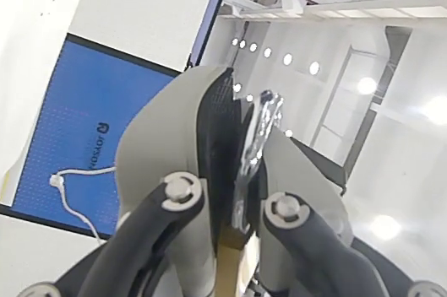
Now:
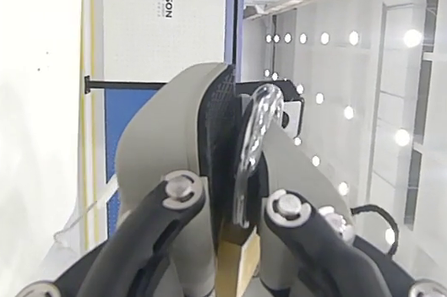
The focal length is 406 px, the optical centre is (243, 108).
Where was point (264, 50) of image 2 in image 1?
[228, 51]
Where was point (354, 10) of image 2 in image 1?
[322, 42]
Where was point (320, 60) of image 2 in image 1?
[277, 78]
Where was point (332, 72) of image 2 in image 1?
[285, 94]
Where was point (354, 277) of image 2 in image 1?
on the gripper
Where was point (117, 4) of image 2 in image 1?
out of view
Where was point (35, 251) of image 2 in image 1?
out of view
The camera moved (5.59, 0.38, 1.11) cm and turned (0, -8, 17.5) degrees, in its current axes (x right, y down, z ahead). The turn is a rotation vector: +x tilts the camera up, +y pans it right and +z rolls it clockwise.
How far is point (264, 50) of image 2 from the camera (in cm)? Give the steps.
In image 1: (228, 51)
Lens distortion: small
Without the rotation = (228, 51) rotated by (0, 8, -17.5) degrees = (267, 49)
Parallax in x = 267 - 264 = 3 px, too small to triangulate
Depth by eye ~ 718.7 cm
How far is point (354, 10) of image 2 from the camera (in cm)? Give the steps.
In image 1: (322, 42)
Lens distortion: small
Without the rotation = (322, 42) rotated by (0, 8, -17.5) degrees = (357, 10)
Parallax in x = 357 - 354 = 3 px, too small to triangulate
Depth by eye ~ 596.7 cm
